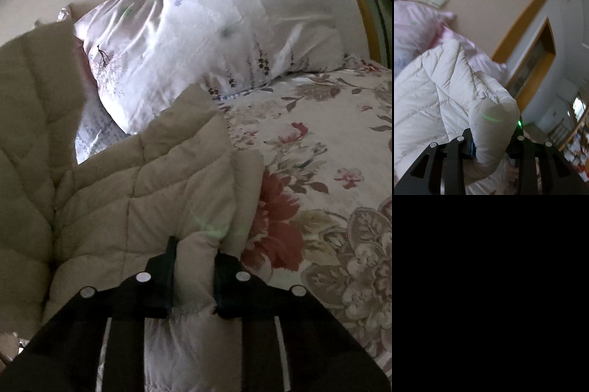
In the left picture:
<question>What's the z-distance of the spot at x=227, y=212 from the camera, in cm?</question>
<answer>10.5</answer>
<question>The floral bedspread @ x=344, y=169 is how far from the camera, in cm?</question>
<answer>12.8</answer>
<question>Please report the distance between the lens and the spot at x=113, y=295. [cm]</question>
<answer>6.3</answer>
<question>Guess how far the spot at x=297, y=125 is from the lens. [cm]</question>
<answer>18.7</answer>
<question>For this image, determine the depth of the spot at x=346, y=139. [cm]</question>
<answer>14.2</answer>
